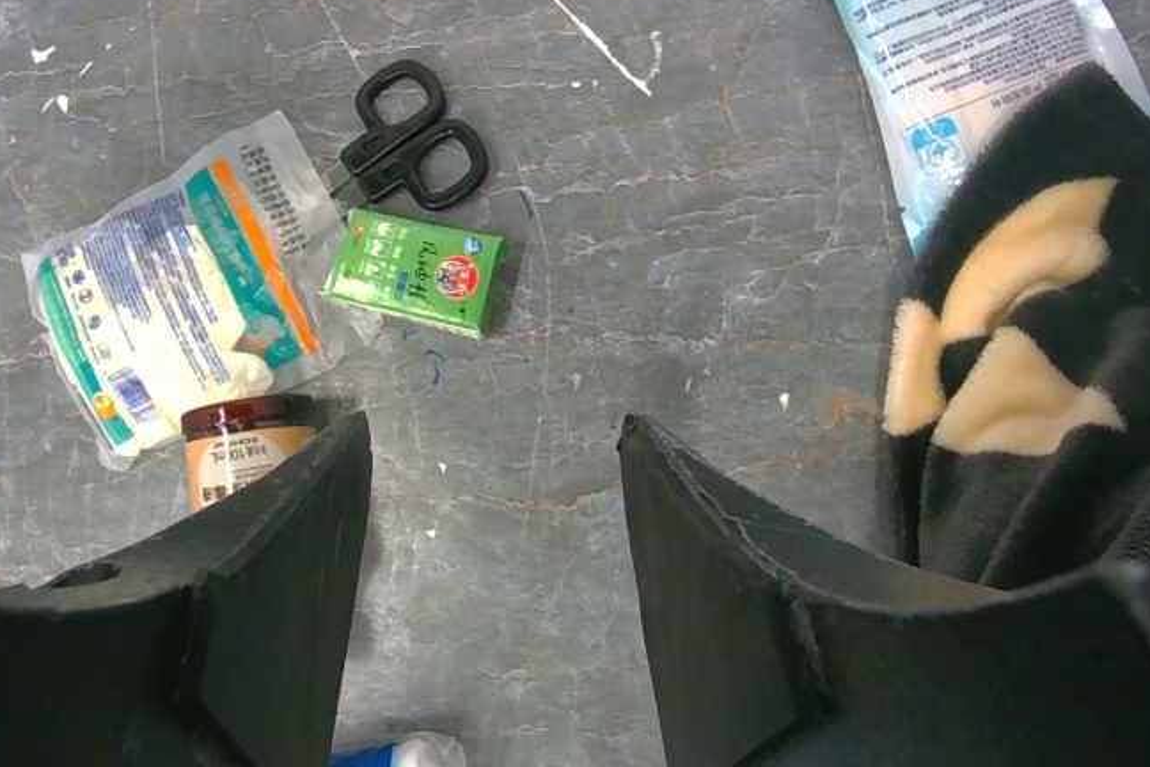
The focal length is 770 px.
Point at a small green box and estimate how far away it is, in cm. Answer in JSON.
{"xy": [414, 268], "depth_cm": 26.9}
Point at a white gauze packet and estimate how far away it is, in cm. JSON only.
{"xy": [189, 322], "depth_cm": 28.6}
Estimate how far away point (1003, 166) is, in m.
0.248
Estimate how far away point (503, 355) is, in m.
0.282
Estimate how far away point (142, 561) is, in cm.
7.9
